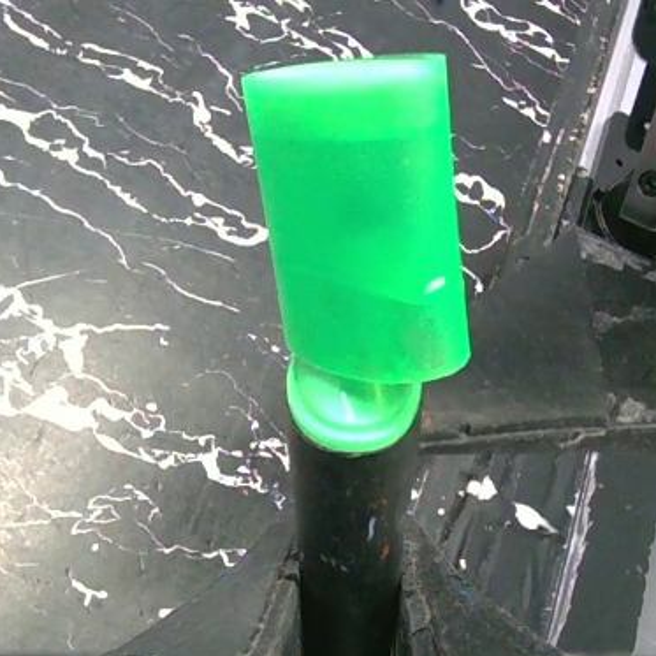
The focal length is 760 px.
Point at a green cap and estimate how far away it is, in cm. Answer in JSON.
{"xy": [350, 118], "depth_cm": 6.7}
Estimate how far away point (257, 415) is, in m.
0.39
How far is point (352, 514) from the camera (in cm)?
9.1
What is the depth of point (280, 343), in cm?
40.6
